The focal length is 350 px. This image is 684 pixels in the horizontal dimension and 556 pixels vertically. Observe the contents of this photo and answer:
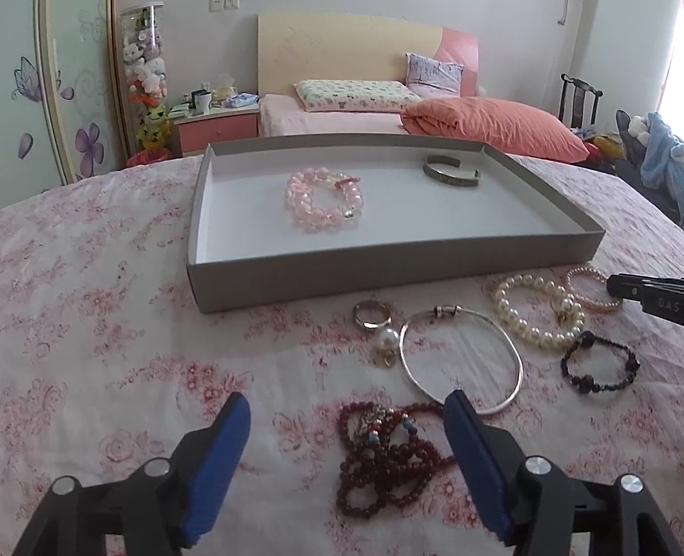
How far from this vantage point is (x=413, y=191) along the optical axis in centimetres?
31.9

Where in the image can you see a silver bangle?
[461, 359]

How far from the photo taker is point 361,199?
280mm

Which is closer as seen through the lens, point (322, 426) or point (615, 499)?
point (615, 499)

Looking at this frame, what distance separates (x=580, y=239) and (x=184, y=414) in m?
0.299

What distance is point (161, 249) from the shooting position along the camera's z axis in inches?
9.18

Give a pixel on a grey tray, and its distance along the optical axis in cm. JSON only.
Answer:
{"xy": [395, 271], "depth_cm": 20.3}

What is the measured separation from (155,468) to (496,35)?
2.917m

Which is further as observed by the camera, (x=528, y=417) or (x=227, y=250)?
(x=227, y=250)

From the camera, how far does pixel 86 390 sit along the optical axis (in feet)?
0.459

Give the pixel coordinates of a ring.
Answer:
(371, 314)

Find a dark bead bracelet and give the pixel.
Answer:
[600,364]

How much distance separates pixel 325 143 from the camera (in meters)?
0.347

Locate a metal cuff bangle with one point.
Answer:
(450, 172)

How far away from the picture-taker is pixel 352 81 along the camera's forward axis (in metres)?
1.878

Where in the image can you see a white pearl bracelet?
(537, 310)

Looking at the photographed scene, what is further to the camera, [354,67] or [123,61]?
[354,67]

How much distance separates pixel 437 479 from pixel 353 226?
0.616 ft

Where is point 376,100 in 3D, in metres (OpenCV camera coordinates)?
(0.178, -0.942, 1.666)

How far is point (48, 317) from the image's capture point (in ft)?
0.572

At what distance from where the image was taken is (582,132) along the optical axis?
1911 millimetres

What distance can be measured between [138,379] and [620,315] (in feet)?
1.088

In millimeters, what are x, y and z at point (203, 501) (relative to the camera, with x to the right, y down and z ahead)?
(-34, 52, 65)
